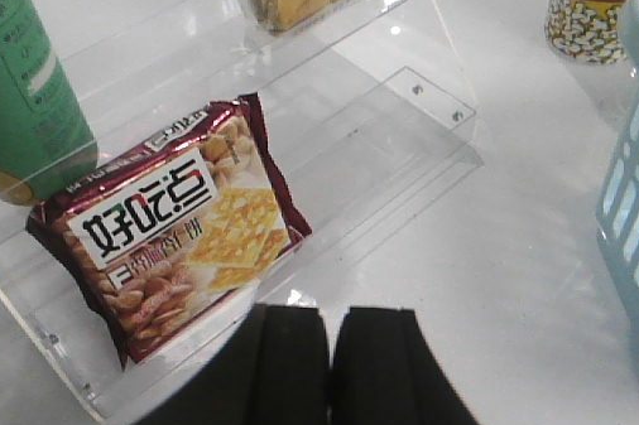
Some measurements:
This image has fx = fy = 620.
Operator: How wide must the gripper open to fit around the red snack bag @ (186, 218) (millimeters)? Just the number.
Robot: 135
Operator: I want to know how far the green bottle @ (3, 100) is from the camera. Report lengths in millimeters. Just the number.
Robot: 301
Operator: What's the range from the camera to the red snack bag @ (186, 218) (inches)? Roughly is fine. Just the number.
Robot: 14
